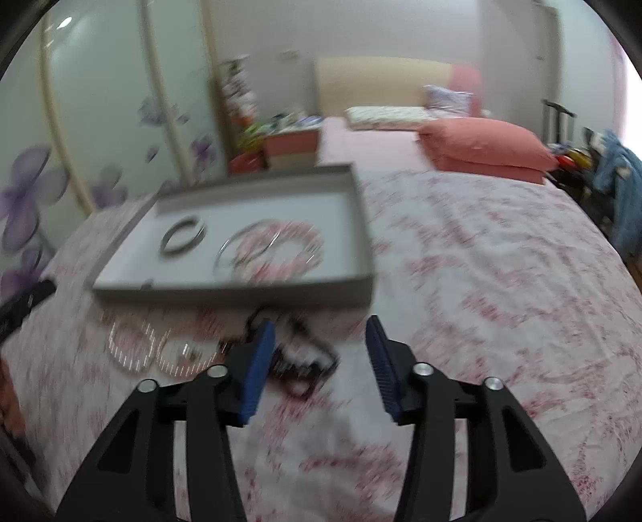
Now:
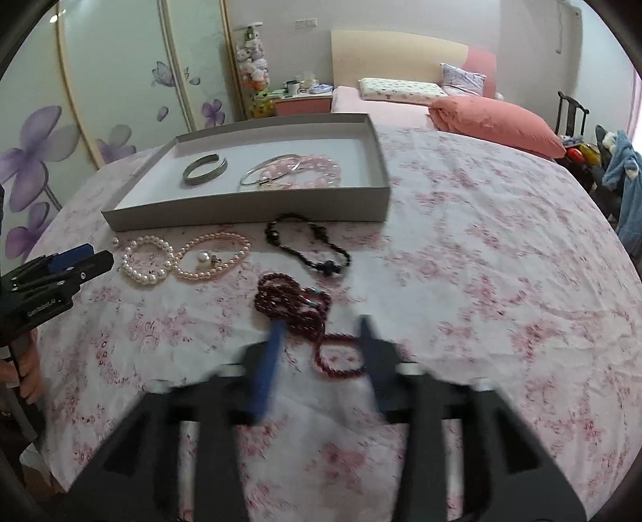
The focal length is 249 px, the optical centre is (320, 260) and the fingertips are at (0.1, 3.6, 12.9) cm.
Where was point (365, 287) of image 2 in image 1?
[350, 389]
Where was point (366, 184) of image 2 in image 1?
[349, 265]
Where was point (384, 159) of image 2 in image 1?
[369, 225]
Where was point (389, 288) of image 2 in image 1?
[374, 389]
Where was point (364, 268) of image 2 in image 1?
[349, 367]
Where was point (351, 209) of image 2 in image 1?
[333, 299]
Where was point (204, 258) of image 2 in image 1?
[185, 350]
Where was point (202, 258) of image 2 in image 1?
[182, 349]
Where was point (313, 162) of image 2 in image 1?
[294, 230]
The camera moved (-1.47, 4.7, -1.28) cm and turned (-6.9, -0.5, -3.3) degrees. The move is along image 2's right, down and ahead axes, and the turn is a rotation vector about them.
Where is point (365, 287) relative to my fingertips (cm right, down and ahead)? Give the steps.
Match in image 1: (350, 389)
Lens distortion: too large to triangulate
Depth ≈ 16.4 cm
Right of the camera = (x - centre x) × depth / focal length = (365 - 320) × 16.4 / 249 = 3.0 cm
Down from the camera = (y - centre y) × depth / focal length = (287 - 260) × 16.4 / 249 = 1.8 cm
Offset = (right, down, depth) - fingertips = (3.0, 1.8, 16.4) - (0.1, 3.6, 12.9) = (2.9, -1.8, 3.5) cm
Between the fingers? no
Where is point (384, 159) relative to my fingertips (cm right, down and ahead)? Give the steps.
Match in image 1: (369, 225)
Lens distortion: too large to triangulate
Depth ≈ 20.8 cm
Right of the camera ≈ 5.8 cm
Down from the camera ≈ -9.3 cm
Offset = (right, down, depth) - fingertips = (5.8, -9.3, 20.8) - (0.1, 3.6, 12.9) = (5.7, -12.9, 7.9) cm
Between the fingers? no
